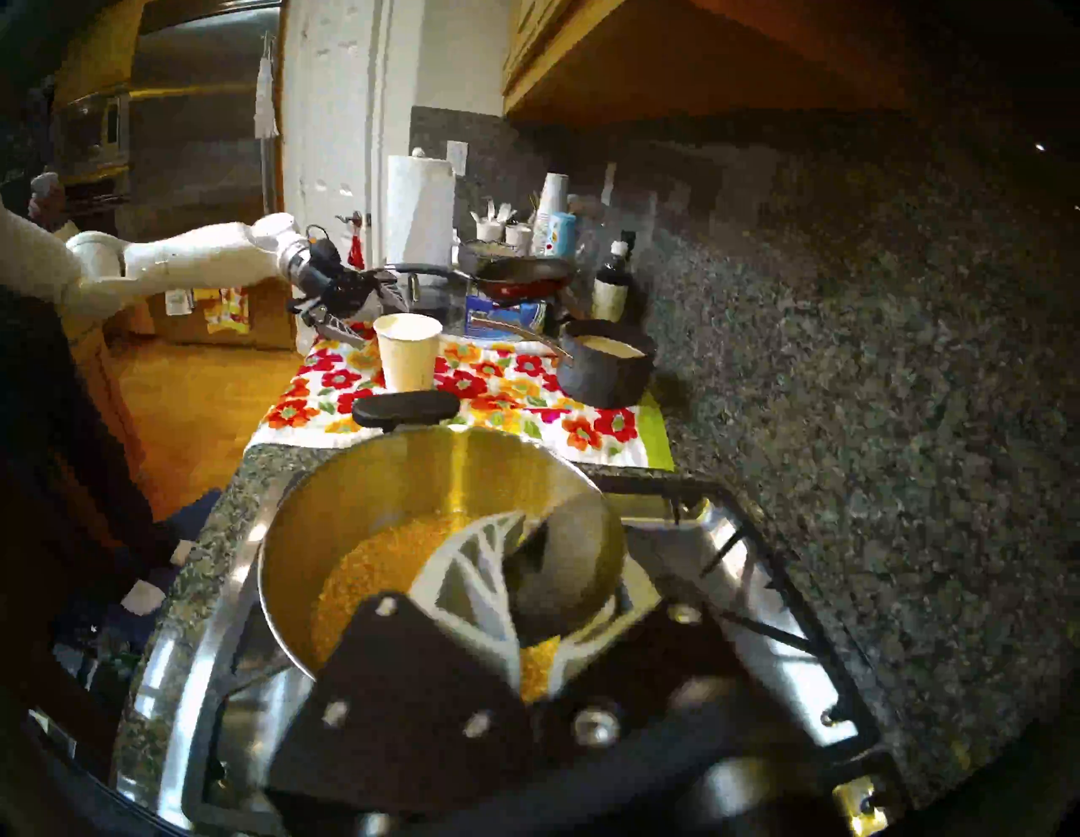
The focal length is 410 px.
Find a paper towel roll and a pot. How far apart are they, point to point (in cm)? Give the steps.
Paper towel roll: at (418, 184), depth ≈ 83.6 cm
Pot: at (598, 379), depth ≈ 59.8 cm
Gap in the image plane ≈ 55.7 cm
Depth gap = 83.6 - 59.8 = 23.8 cm
Distance = √(gap in the image plane² + depth gap²) = √(55.7² + 23.8²) = 60.6 cm
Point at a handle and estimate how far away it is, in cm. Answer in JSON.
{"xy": [481, 321], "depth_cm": 60.2}
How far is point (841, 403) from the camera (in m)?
0.386
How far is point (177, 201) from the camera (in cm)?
178.8
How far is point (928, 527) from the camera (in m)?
0.281
